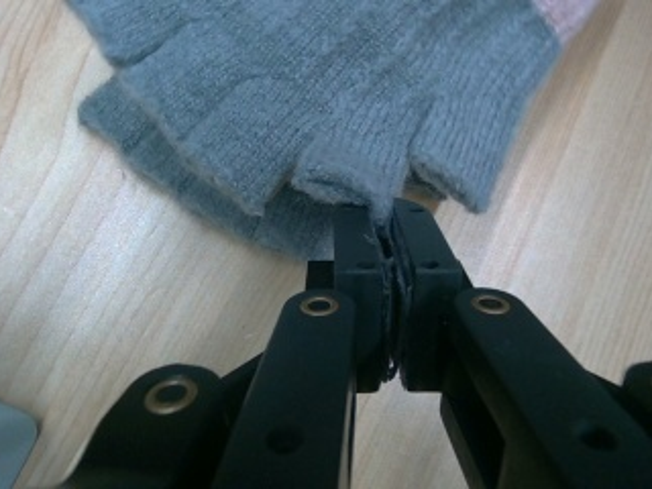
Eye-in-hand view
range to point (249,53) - 14 cm
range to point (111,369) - 13 cm
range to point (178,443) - 5 cm
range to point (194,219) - 14 cm
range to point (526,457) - 5 cm
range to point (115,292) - 14 cm
